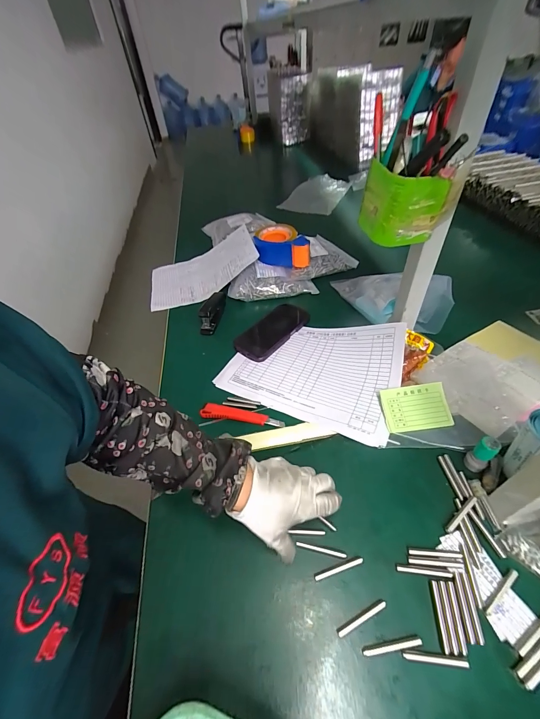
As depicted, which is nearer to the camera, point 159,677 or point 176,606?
point 159,677

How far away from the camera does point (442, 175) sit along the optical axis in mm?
337

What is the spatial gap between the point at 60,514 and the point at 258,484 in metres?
0.19

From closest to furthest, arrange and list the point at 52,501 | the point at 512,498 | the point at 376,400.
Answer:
1. the point at 52,501
2. the point at 512,498
3. the point at 376,400

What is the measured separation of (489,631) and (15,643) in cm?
40.6

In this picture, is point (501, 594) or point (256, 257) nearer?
point (501, 594)

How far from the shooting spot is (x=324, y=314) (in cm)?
71.3

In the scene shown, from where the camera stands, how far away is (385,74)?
125.2 cm

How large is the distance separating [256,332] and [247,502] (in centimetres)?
38.2

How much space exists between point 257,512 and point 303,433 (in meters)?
0.17

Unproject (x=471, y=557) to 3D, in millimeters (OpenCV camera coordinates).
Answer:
(231, 227, 360)

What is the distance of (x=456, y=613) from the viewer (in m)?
0.32

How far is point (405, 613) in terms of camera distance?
32.8 cm

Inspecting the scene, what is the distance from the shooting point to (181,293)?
0.79m

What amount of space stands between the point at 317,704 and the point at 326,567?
109 millimetres

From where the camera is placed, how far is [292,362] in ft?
1.97

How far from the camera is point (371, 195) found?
0.38 metres

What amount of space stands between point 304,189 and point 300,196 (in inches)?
1.39

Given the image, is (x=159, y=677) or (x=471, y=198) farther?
(x=471, y=198)

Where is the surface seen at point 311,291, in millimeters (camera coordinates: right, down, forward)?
(98, -160, 737)

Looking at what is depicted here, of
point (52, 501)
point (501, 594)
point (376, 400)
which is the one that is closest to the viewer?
point (52, 501)

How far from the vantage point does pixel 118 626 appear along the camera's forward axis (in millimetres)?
346

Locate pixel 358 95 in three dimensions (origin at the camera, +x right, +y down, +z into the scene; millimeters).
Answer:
(373, -1116, 1324)
